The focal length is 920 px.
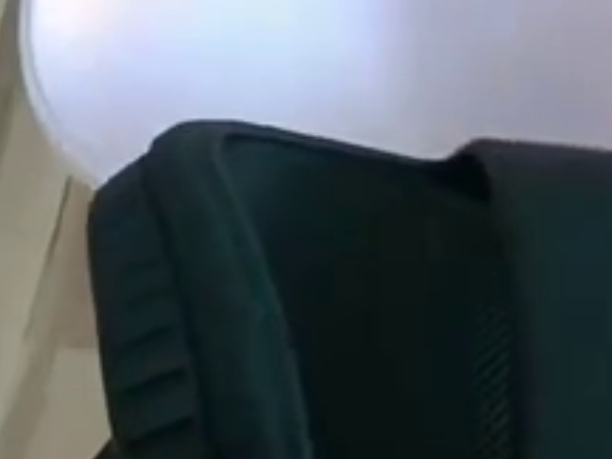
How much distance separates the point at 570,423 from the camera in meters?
0.107

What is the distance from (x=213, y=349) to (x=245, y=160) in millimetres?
33

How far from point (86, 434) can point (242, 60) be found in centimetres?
19.2

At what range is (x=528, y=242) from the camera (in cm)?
11.9

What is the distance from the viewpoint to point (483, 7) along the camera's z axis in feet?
0.602

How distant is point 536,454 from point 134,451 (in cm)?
4.5

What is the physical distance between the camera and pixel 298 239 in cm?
11.4

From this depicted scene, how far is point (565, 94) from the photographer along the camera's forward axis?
7.17 inches

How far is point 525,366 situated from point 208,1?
3.95 inches

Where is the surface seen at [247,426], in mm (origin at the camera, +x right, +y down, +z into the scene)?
(-6, 18, 84)

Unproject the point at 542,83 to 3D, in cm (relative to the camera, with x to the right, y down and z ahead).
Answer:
(4.2, -2.6, 18.2)

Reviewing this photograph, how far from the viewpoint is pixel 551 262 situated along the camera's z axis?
11.9 cm

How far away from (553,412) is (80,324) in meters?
0.253

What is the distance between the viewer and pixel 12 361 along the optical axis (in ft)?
1.077

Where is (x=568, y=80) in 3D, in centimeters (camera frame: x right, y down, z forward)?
(4.6, -2.6, 18.3)

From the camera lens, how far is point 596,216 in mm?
125

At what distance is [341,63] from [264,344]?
0.325ft

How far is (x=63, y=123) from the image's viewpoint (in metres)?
0.171
